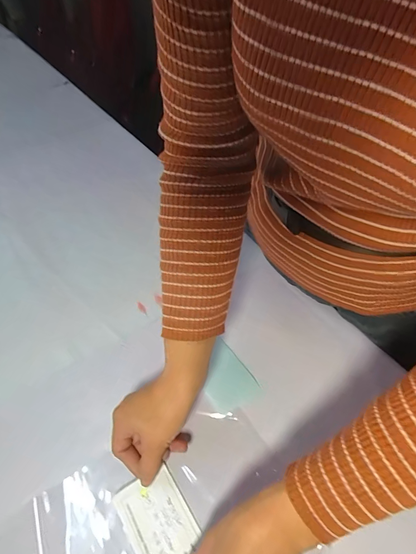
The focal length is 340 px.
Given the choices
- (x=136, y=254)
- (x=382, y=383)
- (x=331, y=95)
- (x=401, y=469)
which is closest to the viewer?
(x=331, y=95)

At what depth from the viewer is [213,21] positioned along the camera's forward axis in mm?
219

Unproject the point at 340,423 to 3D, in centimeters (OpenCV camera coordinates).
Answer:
(15.2, 16.8, 38.1)

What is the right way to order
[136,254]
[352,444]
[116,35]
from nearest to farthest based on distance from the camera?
1. [352,444]
2. [136,254]
3. [116,35]

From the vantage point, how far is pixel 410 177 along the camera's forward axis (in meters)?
0.19

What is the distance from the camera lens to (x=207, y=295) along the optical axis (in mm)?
315

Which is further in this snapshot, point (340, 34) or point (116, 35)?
point (116, 35)

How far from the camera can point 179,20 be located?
22.2cm

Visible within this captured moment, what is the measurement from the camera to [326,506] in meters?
0.23

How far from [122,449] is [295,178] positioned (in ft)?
1.02

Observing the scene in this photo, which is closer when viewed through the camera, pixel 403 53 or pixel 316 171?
pixel 403 53

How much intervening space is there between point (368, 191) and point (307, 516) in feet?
0.75

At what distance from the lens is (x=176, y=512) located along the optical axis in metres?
0.32

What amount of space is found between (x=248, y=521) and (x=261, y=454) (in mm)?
112

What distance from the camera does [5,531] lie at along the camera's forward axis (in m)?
0.32

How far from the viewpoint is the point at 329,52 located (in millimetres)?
179

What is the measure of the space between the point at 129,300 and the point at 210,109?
1.20m

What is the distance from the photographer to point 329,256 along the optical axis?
379 mm

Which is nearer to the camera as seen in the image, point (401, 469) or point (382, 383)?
point (401, 469)

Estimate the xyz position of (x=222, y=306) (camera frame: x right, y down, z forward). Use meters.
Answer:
(0.014, 0.030, 0.336)

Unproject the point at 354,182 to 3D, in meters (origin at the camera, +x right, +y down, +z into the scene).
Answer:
(0.095, -0.061, 0.224)

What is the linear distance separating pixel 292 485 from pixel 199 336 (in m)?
0.14

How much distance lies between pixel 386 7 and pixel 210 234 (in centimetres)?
18.9
